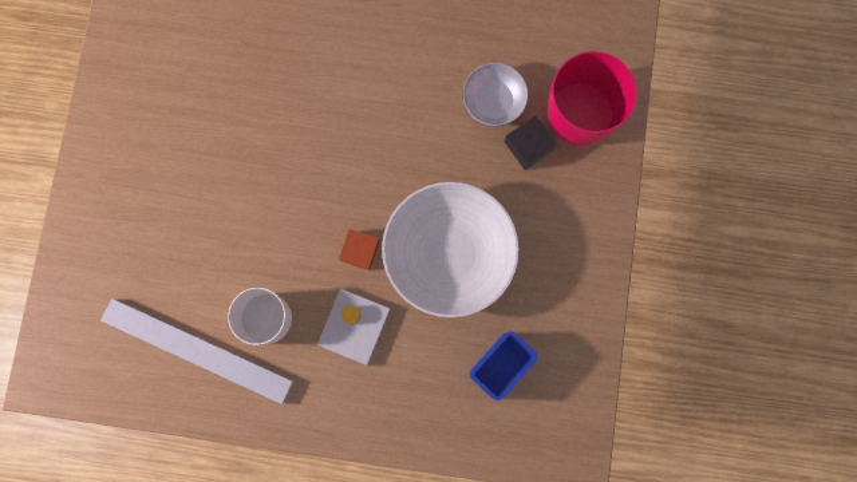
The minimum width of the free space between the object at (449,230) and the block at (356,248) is 14 millimetres.
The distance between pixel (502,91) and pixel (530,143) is 89 millimetres.
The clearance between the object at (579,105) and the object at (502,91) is 27 millimetres.
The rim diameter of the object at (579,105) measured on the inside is 99 millimetres.
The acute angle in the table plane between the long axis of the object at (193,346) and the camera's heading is 67°.
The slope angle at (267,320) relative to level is 0°.
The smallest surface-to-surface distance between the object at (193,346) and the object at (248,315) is 24 millimetres.
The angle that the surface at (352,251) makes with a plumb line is 90°.
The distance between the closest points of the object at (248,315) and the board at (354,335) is 41 millimetres.
